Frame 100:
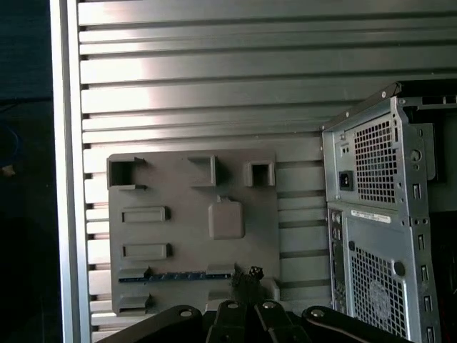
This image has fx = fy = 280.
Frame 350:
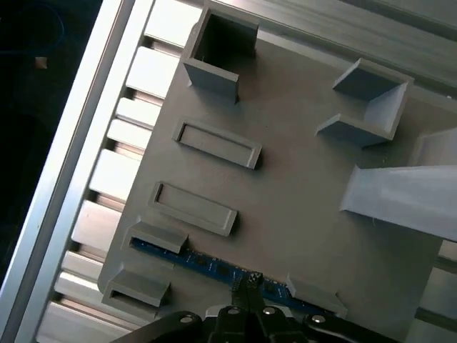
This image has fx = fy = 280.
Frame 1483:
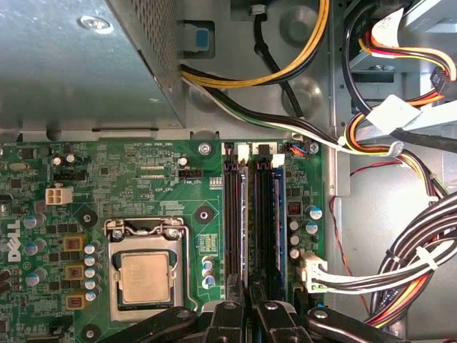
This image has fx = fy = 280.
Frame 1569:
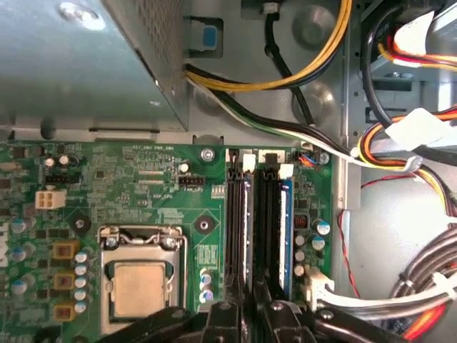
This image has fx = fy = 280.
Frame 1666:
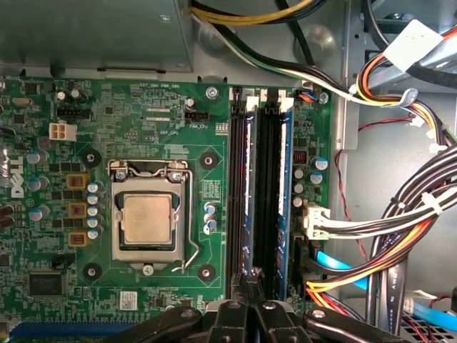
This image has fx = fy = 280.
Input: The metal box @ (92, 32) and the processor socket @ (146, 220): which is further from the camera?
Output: processor socket
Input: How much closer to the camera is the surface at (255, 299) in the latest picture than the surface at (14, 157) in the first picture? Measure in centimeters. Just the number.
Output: 107.0
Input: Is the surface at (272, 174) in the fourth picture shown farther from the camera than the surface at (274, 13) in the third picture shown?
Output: No
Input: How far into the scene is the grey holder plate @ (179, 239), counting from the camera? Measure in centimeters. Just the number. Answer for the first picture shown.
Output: 36.4
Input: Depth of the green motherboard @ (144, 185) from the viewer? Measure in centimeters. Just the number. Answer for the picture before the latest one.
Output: 17.4
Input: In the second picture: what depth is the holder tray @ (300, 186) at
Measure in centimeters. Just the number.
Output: 19.6
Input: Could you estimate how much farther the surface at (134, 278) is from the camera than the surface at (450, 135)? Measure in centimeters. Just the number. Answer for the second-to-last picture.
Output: 6.3
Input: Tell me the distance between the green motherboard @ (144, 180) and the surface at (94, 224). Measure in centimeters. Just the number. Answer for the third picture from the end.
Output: 4.3
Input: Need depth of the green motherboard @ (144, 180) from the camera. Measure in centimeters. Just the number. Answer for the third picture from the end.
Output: 18.5
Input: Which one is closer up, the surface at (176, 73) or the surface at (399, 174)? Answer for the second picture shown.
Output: surface at (399, 174)
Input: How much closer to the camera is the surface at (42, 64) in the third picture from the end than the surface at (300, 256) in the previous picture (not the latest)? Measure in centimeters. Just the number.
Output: 9.1
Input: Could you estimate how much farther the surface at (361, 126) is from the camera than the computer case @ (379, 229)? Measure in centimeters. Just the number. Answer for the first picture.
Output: 4.9
